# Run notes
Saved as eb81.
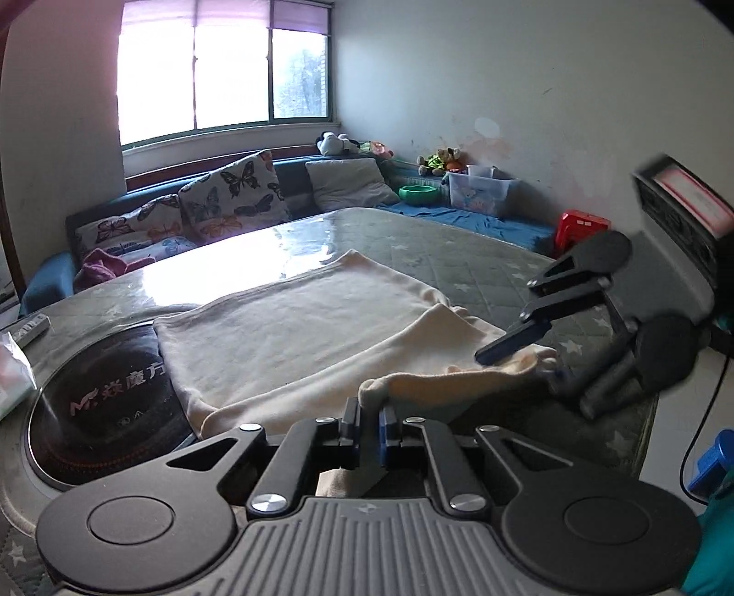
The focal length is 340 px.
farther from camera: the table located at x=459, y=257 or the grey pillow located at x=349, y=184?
Of the table located at x=459, y=257 and the grey pillow located at x=349, y=184, the one with the larger depth is the grey pillow.
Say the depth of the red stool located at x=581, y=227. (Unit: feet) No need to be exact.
The photo places the red stool located at x=581, y=227 at a depth of 5 ft.
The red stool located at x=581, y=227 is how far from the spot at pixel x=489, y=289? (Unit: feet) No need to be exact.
Measured point to point, the spot at pixel x=489, y=289 and the red stool located at x=581, y=227 are 5 ft apart.
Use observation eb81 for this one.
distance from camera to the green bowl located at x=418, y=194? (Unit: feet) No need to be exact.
In camera coordinates, the green bowl located at x=418, y=194 has a depth of 7 ft.
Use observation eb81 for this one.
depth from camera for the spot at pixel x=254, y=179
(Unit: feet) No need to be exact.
Measured from the camera, the spot at pixel x=254, y=179 is 6 ft away.
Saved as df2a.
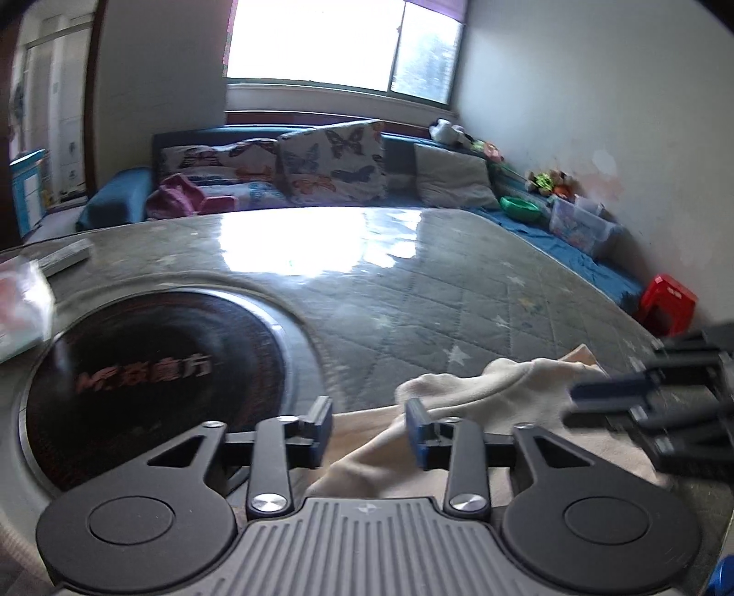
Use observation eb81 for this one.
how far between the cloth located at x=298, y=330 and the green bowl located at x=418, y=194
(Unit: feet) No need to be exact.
The distance separating the cloth located at x=298, y=330 and the green bowl located at x=418, y=194 is roughly 7 ft.
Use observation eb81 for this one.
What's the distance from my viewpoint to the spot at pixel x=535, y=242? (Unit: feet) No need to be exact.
The camera is separated from the spot at pixel x=535, y=242 by 5 ft.
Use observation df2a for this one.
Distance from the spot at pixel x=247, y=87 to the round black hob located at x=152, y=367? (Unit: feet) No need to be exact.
The spot at pixel x=247, y=87 lies at a distance from the round black hob located at x=152, y=367 of about 8 ft.
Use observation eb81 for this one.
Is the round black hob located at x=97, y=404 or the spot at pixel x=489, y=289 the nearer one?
The round black hob located at x=97, y=404 and the spot at pixel x=489, y=289 differ in depth, and the closer of them is the round black hob located at x=97, y=404.
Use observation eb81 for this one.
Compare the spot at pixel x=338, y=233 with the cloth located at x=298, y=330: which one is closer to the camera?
Measured from the camera, the closer of the spot at pixel x=338, y=233 and the cloth located at x=298, y=330 is the cloth located at x=298, y=330.
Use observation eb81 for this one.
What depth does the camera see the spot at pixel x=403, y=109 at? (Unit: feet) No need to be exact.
The spot at pixel x=403, y=109 is at a depth of 8 ft.
